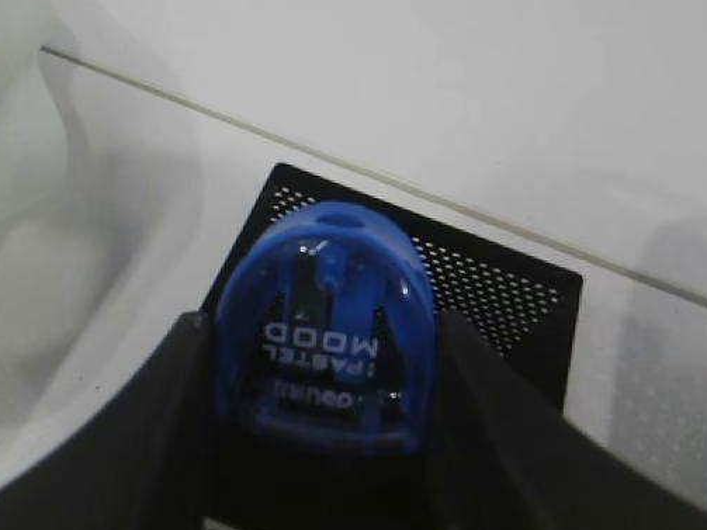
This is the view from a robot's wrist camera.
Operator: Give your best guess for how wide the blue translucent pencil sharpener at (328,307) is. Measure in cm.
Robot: 3.4
